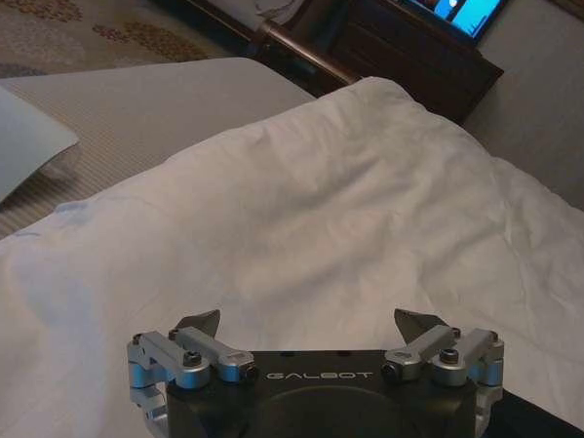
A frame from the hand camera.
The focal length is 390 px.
1. For this photo, is pixel [376, 264] or pixel [229, 253] closer to the camera?
pixel [229, 253]
2. Say the depth of pixel [86, 17]. (Unit: cm) Digits only.
220
3. What's the range from the camera to pixel [529, 83]? (Unit: cm) Digits only.
294
